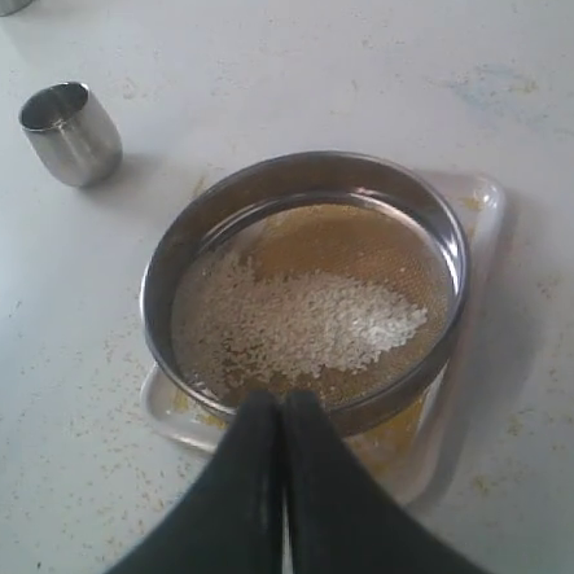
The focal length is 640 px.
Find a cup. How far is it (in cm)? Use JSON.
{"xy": [70, 131], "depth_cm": 52.1}
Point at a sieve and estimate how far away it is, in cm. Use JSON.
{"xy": [336, 213], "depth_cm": 46.7}
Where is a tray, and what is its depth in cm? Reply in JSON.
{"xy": [402, 451], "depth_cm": 36.0}
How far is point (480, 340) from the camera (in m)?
0.392
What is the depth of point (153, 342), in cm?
38.2
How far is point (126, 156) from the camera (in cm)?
58.9
